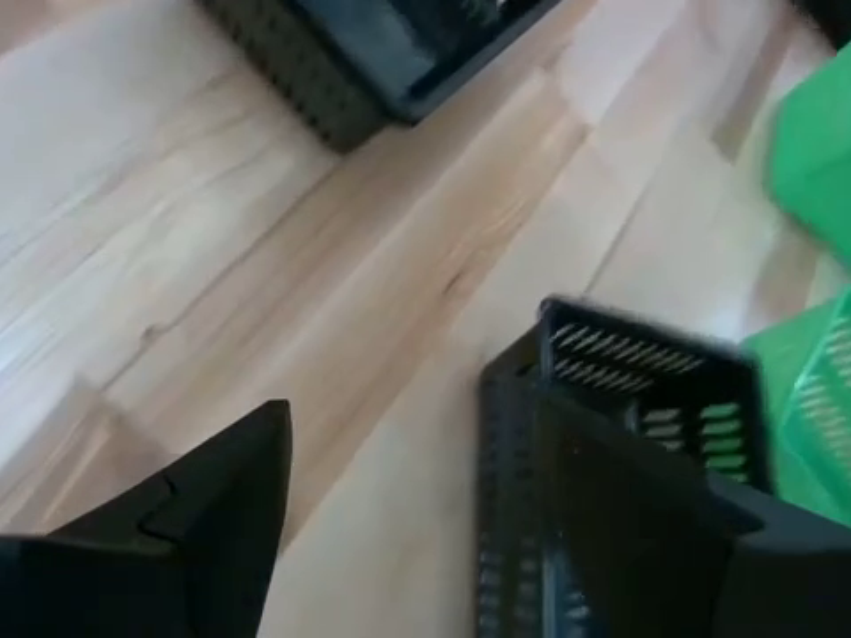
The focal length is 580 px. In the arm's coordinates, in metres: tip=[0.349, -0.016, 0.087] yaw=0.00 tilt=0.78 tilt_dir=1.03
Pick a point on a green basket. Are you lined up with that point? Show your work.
Green basket: pixel (844, 160)
Spot straight below the gripper: (261, 458)
Error right in the image ≈ 0.327 m
Error up in the image ≈ 0.179 m
Image right, in the arm's axes = (cos(yaw), sin(yaw)) = (cos(0.00), sin(0.00)) = (1.000, 0.000)
Image up, in the arm's axes = (-sin(yaw), cos(yaw)) = (0.000, 1.000)
Move = error right * image right + error up * image up = 0.327 * (1.000, 0.000) + 0.179 * (0.000, 1.000) = (0.327, 0.179) m
New position = tip + move = (0.349, -0.016) + (0.327, 0.179) = (0.676, 0.163) m
Length of the move = sqrt(0.327^2 + 0.179^2) = 0.373 m
Lined up (within 0.02 m)? 0.373 >= 0.02, so no
